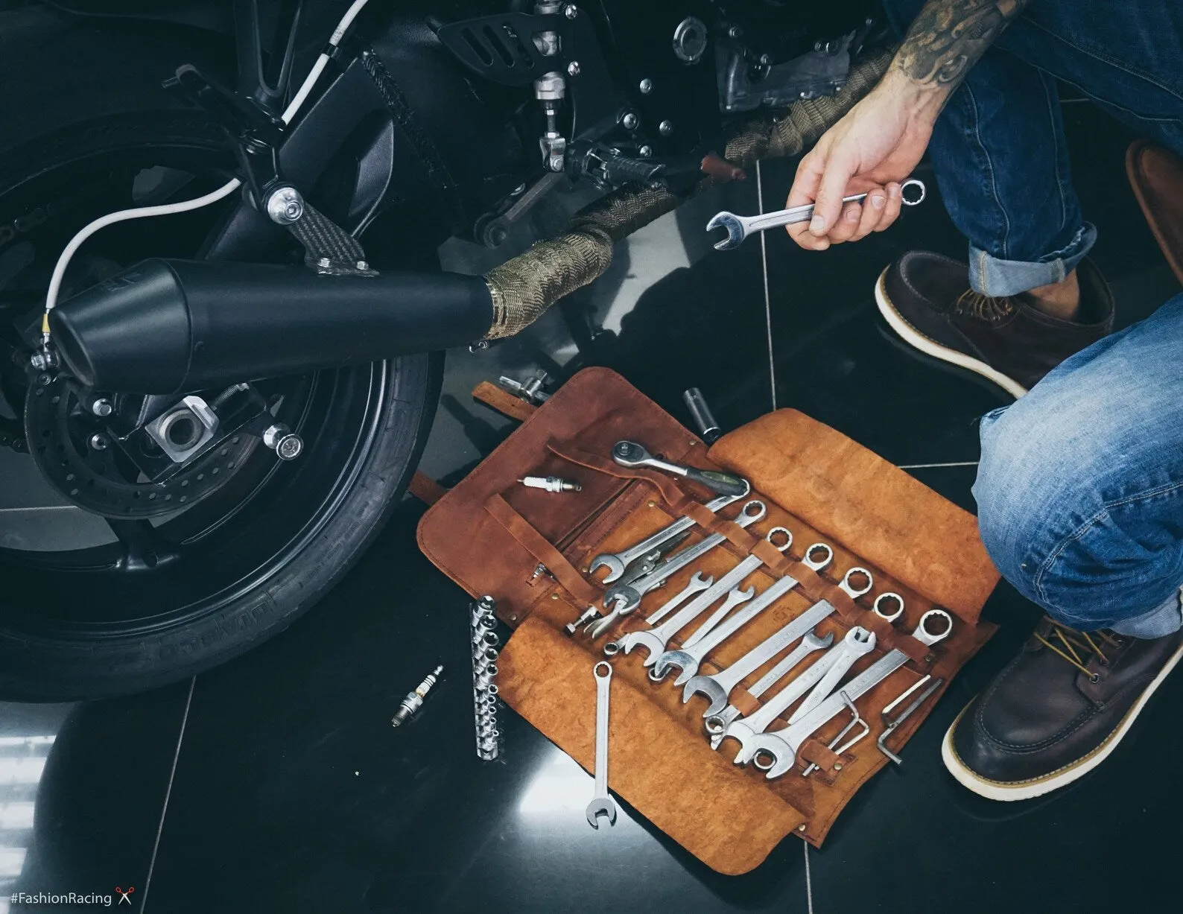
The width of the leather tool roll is 1.9 feet.
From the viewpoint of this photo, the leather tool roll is 5.9 feet away.
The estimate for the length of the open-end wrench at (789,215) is 0.7 feet.
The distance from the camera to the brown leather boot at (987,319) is 5.9 feet.
